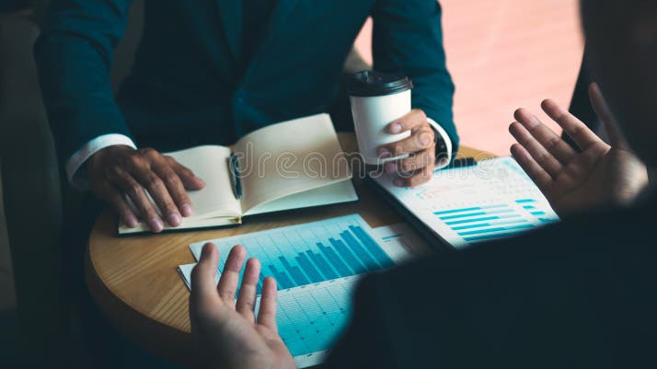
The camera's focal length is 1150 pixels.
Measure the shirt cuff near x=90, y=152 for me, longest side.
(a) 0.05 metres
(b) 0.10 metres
(b) 0.10 metres
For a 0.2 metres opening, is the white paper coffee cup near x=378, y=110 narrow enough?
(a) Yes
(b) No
(a) Yes
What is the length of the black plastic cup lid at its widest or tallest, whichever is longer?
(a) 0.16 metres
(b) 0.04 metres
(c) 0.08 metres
(c) 0.08 metres
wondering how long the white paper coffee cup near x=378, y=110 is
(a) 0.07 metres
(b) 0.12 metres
(b) 0.12 metres
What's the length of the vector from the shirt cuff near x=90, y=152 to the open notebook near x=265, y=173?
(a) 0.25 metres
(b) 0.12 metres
(a) 0.25 metres
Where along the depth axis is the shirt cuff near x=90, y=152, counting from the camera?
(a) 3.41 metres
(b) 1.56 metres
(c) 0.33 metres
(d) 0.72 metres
(b) 1.56 metres
